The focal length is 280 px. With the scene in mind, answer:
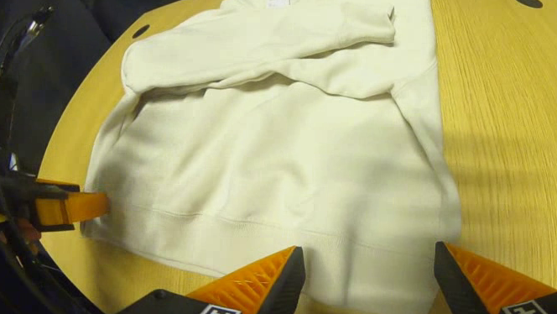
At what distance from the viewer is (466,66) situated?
0.692 ft

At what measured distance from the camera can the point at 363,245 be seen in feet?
0.543

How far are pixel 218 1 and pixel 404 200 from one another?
590 mm

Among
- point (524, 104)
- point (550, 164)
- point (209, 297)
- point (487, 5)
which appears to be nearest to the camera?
point (209, 297)

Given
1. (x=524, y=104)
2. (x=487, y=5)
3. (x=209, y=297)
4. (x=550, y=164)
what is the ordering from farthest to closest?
(x=487, y=5) > (x=524, y=104) > (x=550, y=164) > (x=209, y=297)

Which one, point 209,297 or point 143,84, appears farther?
point 143,84

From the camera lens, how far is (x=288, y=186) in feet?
0.685

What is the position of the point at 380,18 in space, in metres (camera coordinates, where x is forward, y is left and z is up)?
(0.243, -0.102, 0.173)

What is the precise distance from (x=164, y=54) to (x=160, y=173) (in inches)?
8.70

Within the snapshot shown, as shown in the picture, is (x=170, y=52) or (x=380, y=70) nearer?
(x=380, y=70)

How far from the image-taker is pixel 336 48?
0.252 metres

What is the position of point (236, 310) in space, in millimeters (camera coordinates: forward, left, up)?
(93, 23, -70)

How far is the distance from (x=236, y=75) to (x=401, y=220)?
22.5 centimetres

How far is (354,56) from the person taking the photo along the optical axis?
24.4 centimetres

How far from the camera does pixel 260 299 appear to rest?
0.103 meters

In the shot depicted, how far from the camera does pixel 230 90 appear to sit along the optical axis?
28.7 centimetres

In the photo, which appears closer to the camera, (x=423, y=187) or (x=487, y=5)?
(x=423, y=187)

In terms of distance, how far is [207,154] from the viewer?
0.248 m

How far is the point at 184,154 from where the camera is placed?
254 millimetres

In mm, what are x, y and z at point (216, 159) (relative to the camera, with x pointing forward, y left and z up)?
(241, 57, -4)

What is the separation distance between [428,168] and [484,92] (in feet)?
0.375

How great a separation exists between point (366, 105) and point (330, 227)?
0.126m

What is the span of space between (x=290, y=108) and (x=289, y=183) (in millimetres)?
80
